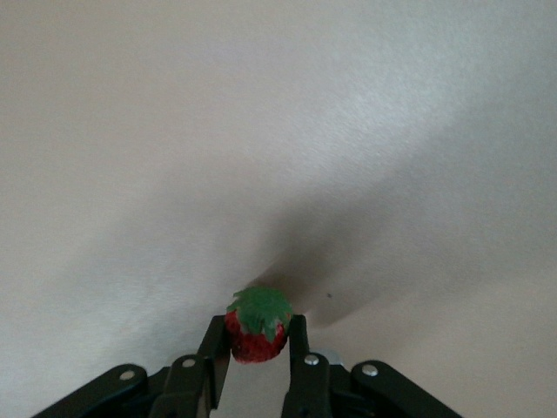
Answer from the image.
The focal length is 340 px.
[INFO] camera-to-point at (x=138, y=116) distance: 16.9 cm
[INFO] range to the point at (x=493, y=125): 15.3 cm
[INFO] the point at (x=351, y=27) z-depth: 15.4 cm
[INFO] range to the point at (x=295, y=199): 16.6 cm
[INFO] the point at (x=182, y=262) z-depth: 17.6 cm
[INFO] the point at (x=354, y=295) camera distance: 16.9 cm
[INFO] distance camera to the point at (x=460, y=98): 15.4 cm
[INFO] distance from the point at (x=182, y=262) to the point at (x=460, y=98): 15.7 cm
